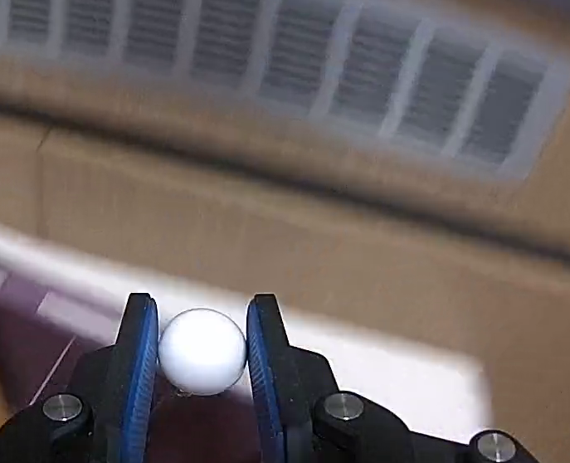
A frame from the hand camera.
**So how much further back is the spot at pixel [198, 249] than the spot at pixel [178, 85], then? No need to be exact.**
7 centimeters, approximately.

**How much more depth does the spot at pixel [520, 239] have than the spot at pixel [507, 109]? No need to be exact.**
Around 5 centimeters, I think.

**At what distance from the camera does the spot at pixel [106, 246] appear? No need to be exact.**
About 34 centimeters.

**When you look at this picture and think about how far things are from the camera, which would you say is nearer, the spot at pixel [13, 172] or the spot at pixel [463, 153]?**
Closer: the spot at pixel [463, 153]

